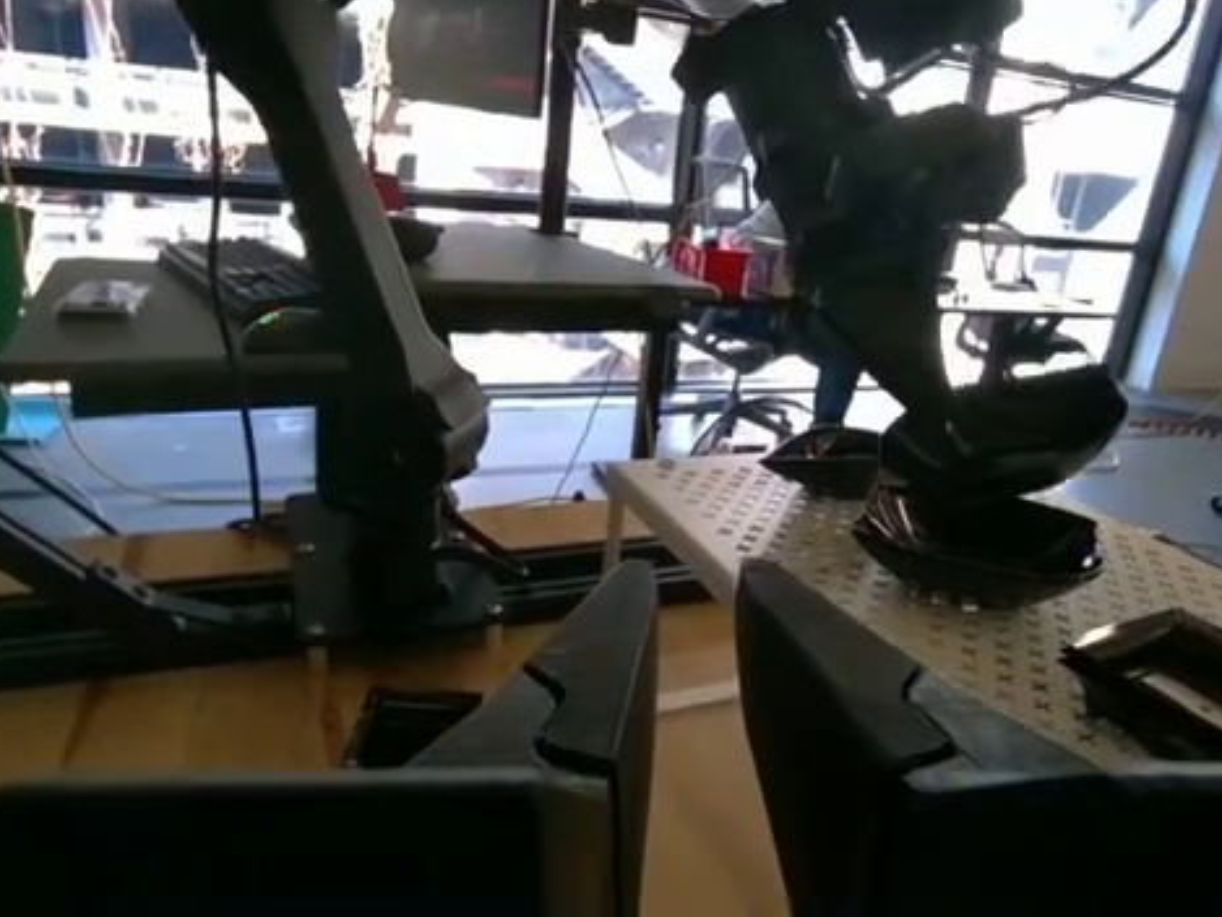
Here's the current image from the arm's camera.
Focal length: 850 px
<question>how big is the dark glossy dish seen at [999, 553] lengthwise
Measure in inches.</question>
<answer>4 inches.</answer>
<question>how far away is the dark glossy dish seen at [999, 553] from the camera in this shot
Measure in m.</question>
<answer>0.32 metres.</answer>
